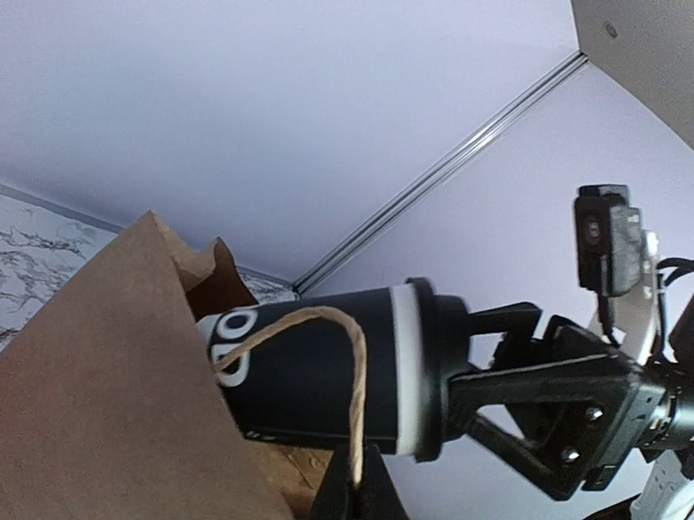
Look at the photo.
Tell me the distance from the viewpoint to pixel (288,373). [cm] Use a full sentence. Relative to the camera, pixel (288,373) sits at a depth of 13.8 cm.
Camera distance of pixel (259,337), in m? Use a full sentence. Pixel (259,337) appears at a camera distance of 0.143 m.
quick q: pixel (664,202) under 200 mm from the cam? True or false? False
